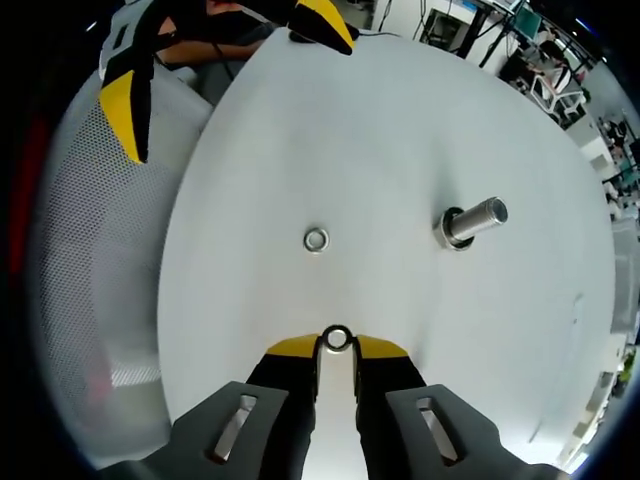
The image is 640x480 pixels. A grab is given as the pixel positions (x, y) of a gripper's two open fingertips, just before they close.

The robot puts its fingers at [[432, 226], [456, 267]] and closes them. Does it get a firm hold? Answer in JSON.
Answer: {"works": false, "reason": "misses"}

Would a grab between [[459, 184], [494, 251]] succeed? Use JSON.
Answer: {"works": true}

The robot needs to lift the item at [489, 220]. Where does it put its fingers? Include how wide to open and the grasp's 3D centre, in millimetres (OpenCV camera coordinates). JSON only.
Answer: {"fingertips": [[464, 200], [486, 236]], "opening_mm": 32, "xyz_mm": [109, -19, 128]}

